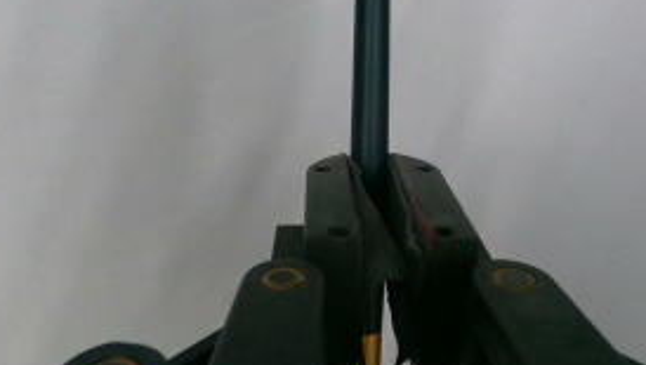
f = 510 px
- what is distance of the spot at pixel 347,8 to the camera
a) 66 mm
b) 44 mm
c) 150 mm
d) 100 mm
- c
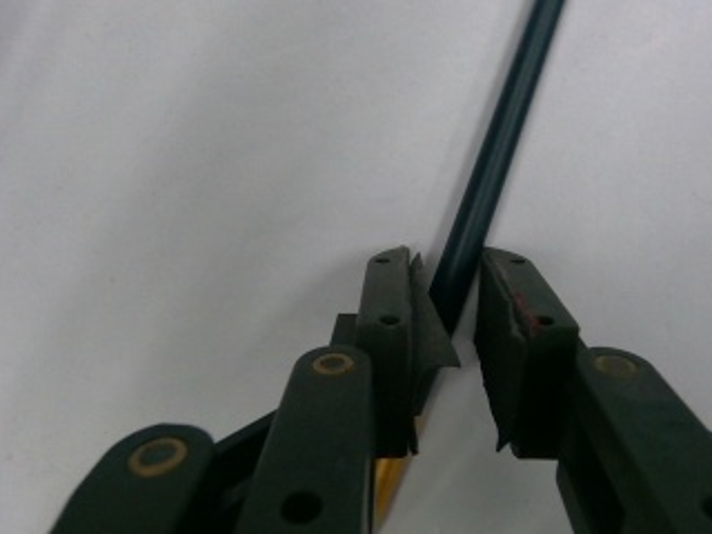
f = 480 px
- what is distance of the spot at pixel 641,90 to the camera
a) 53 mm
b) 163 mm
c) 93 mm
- c
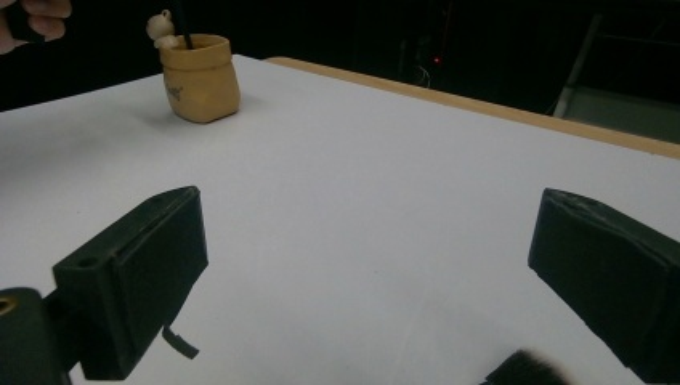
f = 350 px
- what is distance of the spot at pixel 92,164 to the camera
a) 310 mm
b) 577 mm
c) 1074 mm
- a
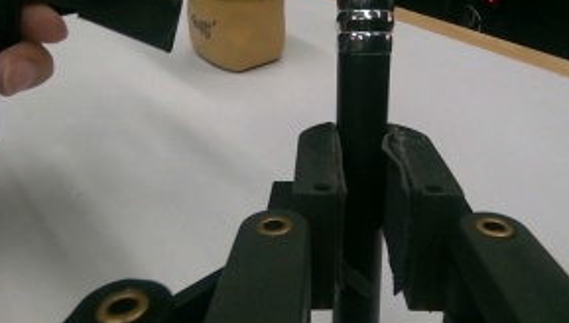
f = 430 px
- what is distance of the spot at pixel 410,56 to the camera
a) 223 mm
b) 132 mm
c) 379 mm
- c
